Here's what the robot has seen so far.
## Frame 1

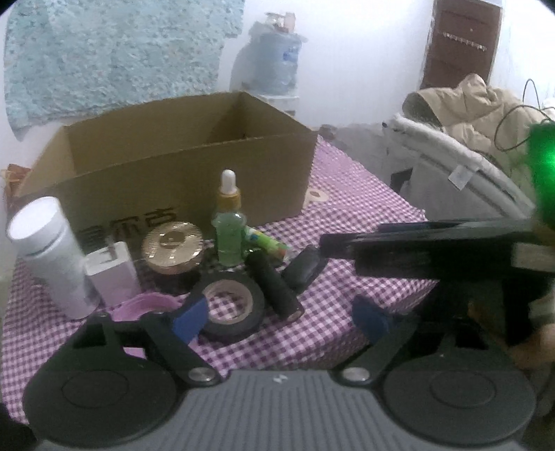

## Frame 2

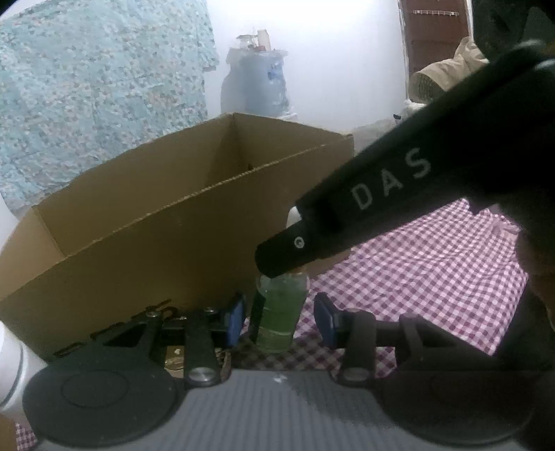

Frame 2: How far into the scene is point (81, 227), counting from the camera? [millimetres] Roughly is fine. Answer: around 294 millimeters
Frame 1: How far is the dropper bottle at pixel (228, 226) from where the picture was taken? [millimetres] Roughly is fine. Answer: around 250 millimeters
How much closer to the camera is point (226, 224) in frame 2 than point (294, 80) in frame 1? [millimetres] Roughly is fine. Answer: 1300 millimeters
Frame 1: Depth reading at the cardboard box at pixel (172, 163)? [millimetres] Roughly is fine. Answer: around 218 millimeters
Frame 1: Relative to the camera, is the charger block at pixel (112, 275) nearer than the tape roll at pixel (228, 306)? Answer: yep
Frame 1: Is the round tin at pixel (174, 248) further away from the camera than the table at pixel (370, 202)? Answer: nope
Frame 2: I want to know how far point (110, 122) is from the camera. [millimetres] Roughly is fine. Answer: around 1079 millimeters
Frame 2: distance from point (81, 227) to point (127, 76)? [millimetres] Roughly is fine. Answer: around 1184 millimeters
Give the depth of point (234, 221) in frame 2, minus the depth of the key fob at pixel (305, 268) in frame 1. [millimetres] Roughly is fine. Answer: -110 millimeters
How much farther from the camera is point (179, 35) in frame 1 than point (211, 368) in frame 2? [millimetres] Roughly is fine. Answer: 1029 millimeters
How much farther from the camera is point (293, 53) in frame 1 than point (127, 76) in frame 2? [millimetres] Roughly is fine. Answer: 291 millimeters
